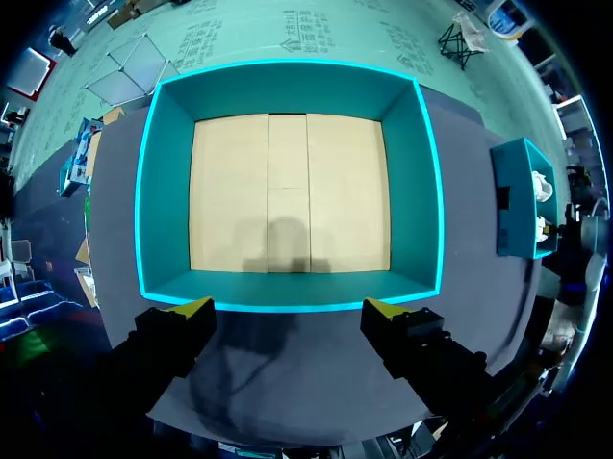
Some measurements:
Please verify whether the lens is less than 400 mm from the spot at (427, 139).
Answer: Yes
Could you estimate how far the empty shoebox at (167, 191) is from the camera? (Unit: millimetres) Roughly is fine.
Answer: 238
Depth of the spot at (430, 191) from the viewer? (Unit: millimetres) Roughly is fine.
Answer: 219
Camera distance of the spot at (206, 383)? (Unit: millimetres) Roughly is fine.
Answer: 329
Would you say the spot at (378, 380) or the spot at (351, 101) is farther from the camera?
Answer: spot at (378, 380)
How far off is the spot at (360, 186) from whoever took this picture? (Unit: millimetres) Roughly is fine.
Answer: 332
